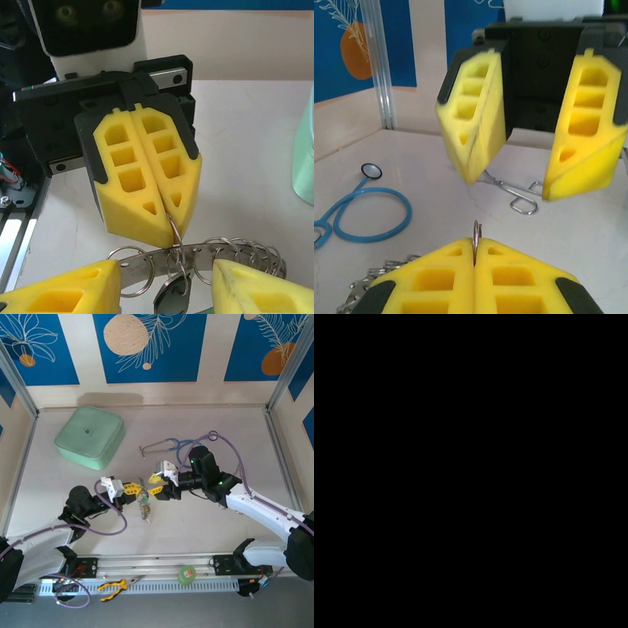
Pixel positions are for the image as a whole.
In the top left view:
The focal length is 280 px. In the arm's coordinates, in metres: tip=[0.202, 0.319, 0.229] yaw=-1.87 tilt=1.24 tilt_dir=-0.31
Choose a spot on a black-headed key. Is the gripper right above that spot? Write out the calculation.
Black-headed key: at (170, 304)
Spot straight below the gripper: (163, 304)
Gap right in the picture ≈ 0.003 m
Gap up in the picture ≈ 0.001 m
Picture right, in the arm's axes = (cos(yaw), sin(yaw)) = (cos(-1.87), sin(-1.87)) = (-0.295, -0.956)
Picture up, in the arm's axes = (-sin(yaw), cos(yaw)) = (0.956, -0.295)
Move = gap right × picture right + gap up × picture up = 0.003 × (-0.295, -0.956) + 0.001 × (0.956, -0.295) = (0.000, -0.003) m
New position = tip + move = (0.202, 0.319) + (0.000, -0.003) = (0.202, 0.316) m
Length of the move = √(0.000² + (-0.003)²) = 0.003 m
Lined up (within 0.02 m)? 0.003 < 0.02, so yes
